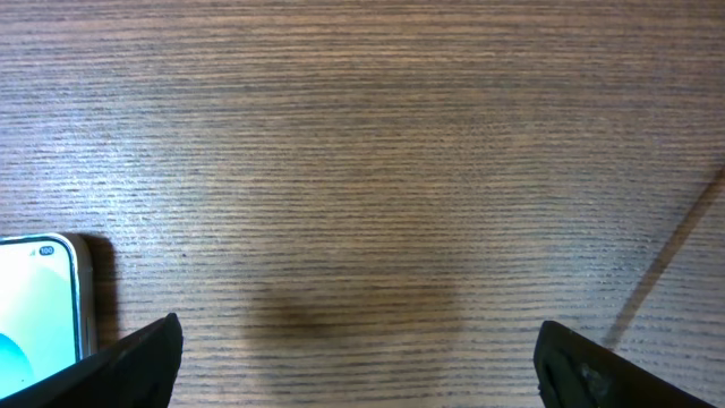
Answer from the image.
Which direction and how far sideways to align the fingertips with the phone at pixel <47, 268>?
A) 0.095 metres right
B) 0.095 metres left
B

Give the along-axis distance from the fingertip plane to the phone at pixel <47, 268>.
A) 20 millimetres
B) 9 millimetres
A

